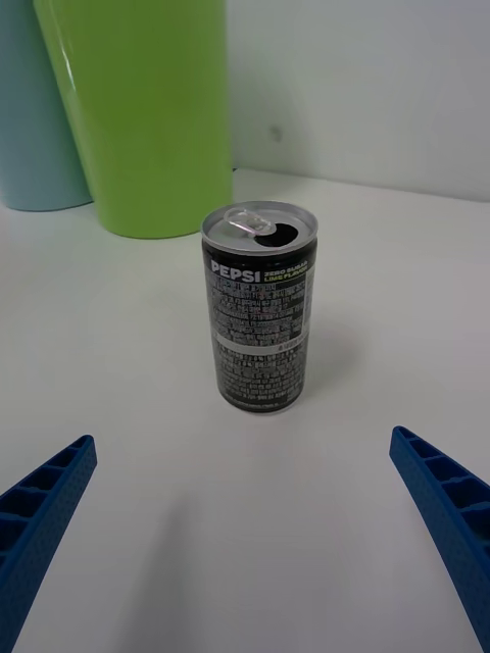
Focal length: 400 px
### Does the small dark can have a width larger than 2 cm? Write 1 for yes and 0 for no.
1

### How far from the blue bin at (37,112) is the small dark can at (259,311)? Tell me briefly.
Just about 36.5 cm.

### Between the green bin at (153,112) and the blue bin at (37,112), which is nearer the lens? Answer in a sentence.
The nearer one is the green bin.

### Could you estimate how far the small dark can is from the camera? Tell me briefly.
Maybe 17.7 cm.

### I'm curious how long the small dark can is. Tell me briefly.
Roughly 11.0 cm.

